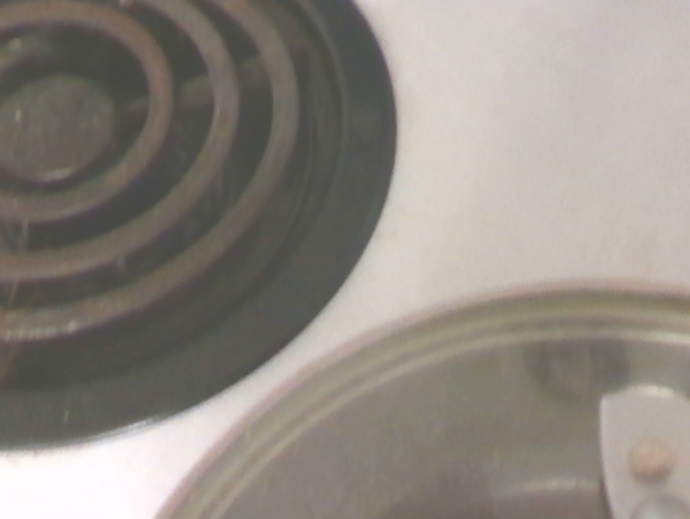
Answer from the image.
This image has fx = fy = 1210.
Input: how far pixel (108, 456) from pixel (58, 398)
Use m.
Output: 0.019
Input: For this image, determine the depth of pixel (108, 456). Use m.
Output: 0.297
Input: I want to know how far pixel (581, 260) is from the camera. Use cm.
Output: 31.3
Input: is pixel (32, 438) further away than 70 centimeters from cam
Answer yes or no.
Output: no
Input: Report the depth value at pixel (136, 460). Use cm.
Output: 29.6
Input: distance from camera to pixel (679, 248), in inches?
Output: 12.3
